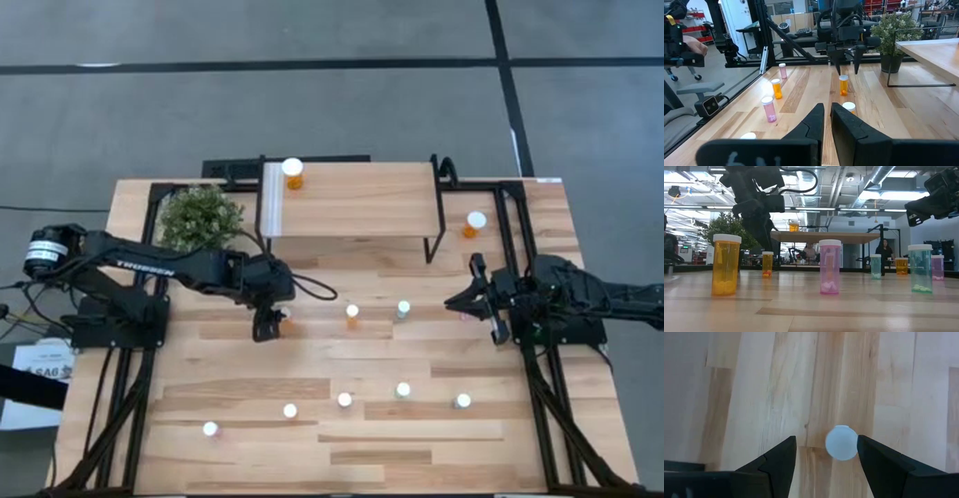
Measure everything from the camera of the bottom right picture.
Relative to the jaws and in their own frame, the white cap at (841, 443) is 12 mm right, 3 mm down and 5 mm forward.
